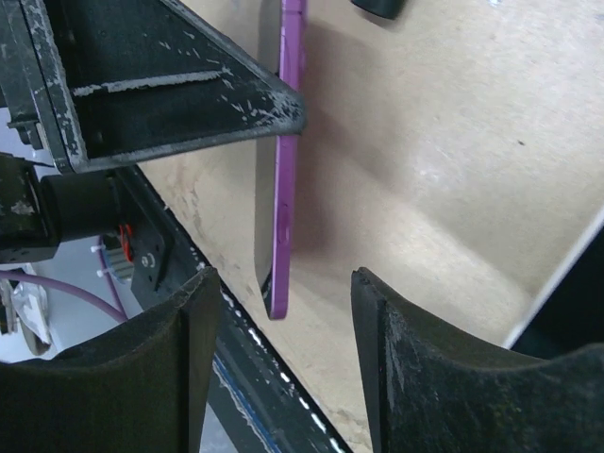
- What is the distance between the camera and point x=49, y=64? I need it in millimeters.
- That's 117 mm.
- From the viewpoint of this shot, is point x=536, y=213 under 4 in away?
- nope
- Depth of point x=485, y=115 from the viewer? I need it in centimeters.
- Estimated at 15.6 cm.
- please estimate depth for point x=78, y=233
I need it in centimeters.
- I'd say 36.5 cm.
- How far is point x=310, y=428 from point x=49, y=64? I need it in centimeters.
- Best guess: 24.6 cm.
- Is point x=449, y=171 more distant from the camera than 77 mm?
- yep
